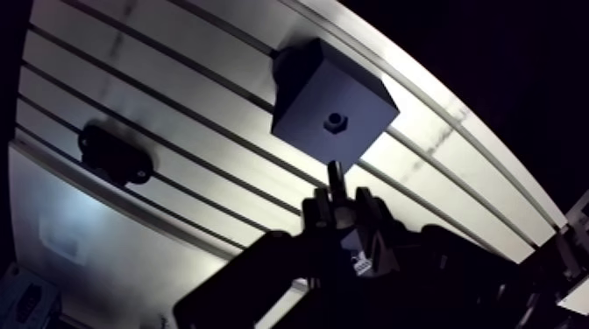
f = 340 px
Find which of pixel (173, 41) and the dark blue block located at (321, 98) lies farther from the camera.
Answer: Pixel (173, 41) is deeper.
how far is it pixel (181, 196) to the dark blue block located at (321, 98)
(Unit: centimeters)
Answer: Just about 23.8cm.
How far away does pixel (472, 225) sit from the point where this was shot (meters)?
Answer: 0.410m from the camera.
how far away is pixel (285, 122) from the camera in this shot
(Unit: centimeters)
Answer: 25.8cm from the camera.
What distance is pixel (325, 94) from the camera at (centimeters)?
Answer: I'd say 24.3cm.
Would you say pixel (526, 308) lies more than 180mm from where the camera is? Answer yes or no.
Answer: no
